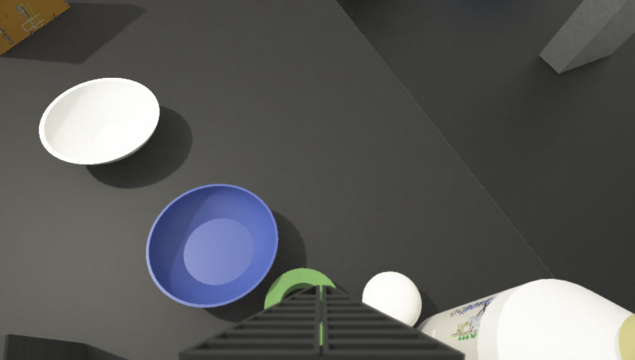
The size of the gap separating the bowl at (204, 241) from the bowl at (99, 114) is 2.2 inches.
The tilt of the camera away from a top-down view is 30 deg.
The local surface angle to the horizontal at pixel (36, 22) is 90 deg.
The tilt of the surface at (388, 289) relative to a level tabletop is 24 deg.
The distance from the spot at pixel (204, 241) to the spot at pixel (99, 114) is 6.2 inches.
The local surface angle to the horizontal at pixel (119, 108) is 45 deg.
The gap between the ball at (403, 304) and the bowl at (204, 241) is 2.6 inches.
